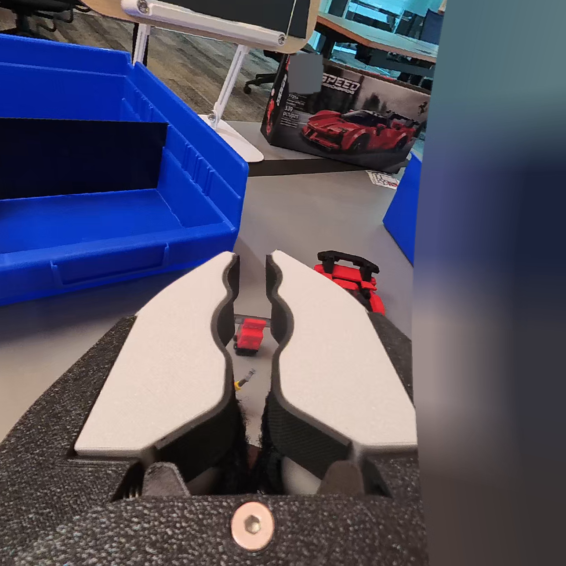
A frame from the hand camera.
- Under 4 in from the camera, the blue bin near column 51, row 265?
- no
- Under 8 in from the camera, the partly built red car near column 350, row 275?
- no
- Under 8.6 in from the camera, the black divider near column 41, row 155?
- no
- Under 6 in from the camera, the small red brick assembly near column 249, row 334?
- no
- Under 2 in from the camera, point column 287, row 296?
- no
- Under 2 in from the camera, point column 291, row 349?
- no
